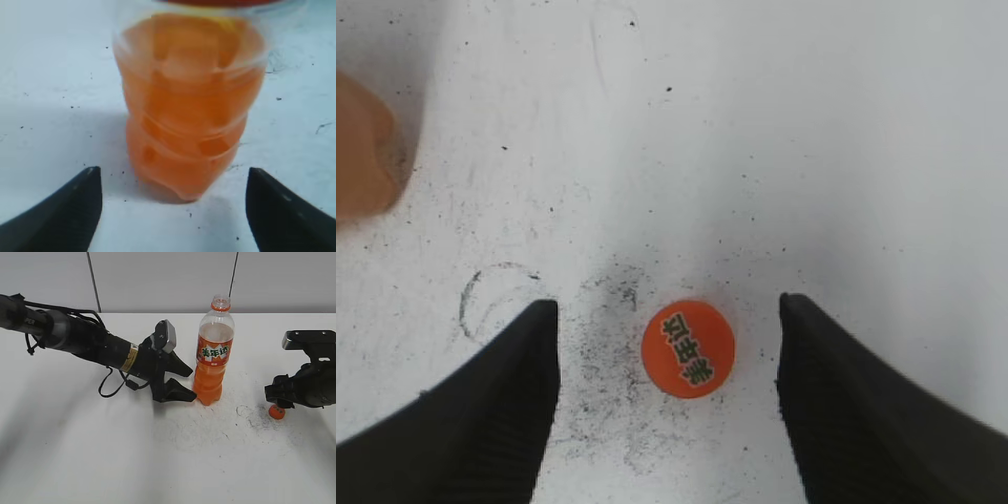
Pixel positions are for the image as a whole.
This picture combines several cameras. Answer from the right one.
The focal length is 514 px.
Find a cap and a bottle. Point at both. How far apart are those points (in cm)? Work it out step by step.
Cap: pixel (688, 349), depth ≈ 15.4 cm
Bottle: pixel (362, 158), depth ≈ 15.5 cm
Offset across the image ≈ 11.3 cm
Depth offset = 15.5 - 15.4 = 0.1 cm
Total distance = sqrt(offset across the image^2 + depth offset^2) = sqrt(11.3^2 + 0.1^2) = 11.3 cm
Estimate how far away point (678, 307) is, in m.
0.158
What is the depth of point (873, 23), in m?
0.176
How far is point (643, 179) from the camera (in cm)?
17.5
